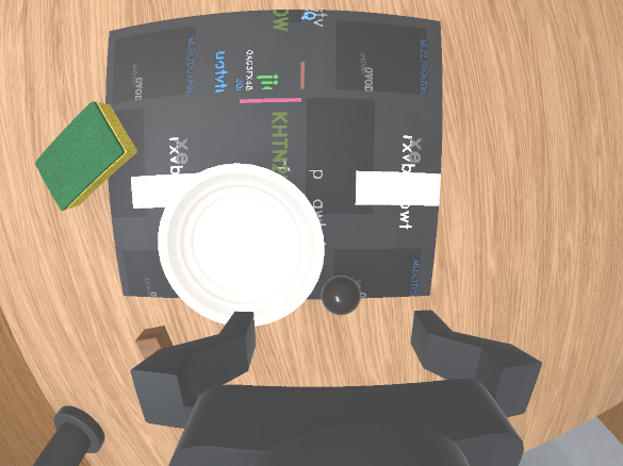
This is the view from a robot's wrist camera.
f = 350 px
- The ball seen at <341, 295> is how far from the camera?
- 32.0 cm.
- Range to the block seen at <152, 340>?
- 33.9 cm.
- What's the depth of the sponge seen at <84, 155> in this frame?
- 28.2 cm.
